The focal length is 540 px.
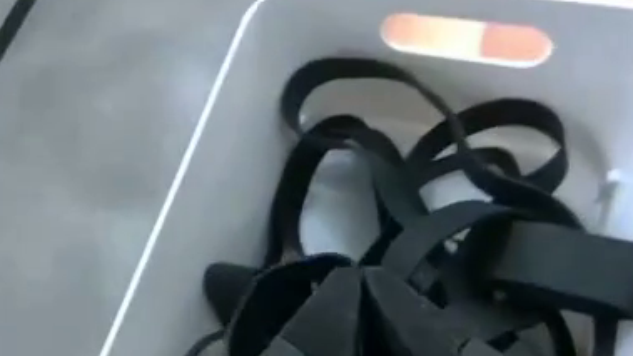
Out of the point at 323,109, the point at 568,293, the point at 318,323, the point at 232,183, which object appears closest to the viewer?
the point at 318,323

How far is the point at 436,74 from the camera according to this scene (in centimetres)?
20.4

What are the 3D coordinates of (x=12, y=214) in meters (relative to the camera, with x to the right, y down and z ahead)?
(-0.758, 0.092, 1.335)

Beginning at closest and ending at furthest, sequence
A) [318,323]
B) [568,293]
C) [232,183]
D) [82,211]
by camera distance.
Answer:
[318,323] → [568,293] → [232,183] → [82,211]

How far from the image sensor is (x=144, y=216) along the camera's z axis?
1260 millimetres

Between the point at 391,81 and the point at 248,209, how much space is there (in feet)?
0.24

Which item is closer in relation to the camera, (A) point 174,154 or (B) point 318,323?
(B) point 318,323

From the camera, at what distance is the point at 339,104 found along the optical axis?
8.85 inches

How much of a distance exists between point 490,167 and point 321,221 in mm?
74

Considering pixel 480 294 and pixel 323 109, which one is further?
pixel 323 109

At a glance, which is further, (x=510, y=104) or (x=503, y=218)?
(x=510, y=104)

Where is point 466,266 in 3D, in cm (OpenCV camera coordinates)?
(4.7, 2.8, 16.9)

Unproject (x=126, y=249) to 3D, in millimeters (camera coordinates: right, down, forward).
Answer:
(-436, 165, 1230)

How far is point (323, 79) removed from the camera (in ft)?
0.71

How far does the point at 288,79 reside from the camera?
0.691 feet

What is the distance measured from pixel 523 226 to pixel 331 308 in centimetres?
10.3

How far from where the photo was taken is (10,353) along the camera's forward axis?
1.18 m

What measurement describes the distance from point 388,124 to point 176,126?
119.6cm

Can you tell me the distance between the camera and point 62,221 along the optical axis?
1298 millimetres

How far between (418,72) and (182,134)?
46.88 inches

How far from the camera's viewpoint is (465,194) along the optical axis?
0.693ft

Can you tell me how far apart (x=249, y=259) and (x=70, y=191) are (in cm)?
125.8

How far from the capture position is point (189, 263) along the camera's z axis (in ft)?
0.56
